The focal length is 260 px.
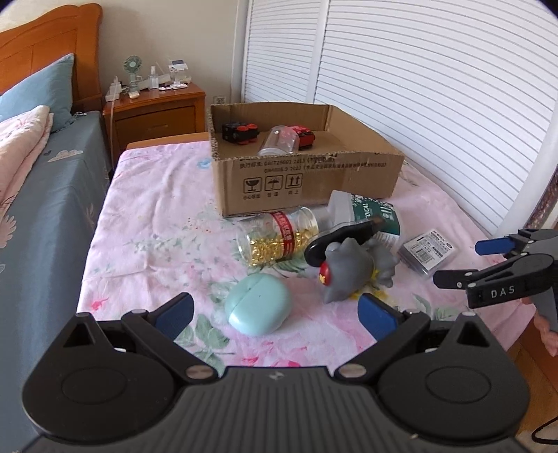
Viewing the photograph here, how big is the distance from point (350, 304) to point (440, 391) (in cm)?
19.1

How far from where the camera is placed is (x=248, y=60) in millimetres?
1254

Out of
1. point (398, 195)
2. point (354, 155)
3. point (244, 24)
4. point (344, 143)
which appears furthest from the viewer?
point (244, 24)

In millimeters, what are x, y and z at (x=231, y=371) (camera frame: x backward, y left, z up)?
(-57, 11, -34)

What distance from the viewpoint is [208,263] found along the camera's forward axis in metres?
0.251

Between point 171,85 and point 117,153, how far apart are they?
0.438m

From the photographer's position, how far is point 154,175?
35.9 centimetres

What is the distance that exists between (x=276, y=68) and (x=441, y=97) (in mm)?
839

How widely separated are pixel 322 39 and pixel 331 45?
58mm

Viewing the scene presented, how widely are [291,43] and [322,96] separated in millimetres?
338

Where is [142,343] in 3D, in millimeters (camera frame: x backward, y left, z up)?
(-70, 43, -35)

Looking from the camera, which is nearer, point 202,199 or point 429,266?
point 429,266

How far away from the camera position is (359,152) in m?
0.287

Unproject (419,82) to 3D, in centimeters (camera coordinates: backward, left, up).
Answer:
(-48.5, -34.9, 37.1)

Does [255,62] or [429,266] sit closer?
[429,266]

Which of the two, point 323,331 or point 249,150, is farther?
point 249,150

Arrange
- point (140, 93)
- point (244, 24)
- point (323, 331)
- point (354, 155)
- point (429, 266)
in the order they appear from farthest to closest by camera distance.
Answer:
point (244, 24)
point (140, 93)
point (354, 155)
point (429, 266)
point (323, 331)

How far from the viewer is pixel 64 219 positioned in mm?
406

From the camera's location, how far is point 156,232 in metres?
0.273

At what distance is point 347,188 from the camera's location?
32.1cm

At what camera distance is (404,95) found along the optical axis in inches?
21.35

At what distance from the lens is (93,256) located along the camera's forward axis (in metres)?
0.237

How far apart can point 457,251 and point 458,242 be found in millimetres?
22
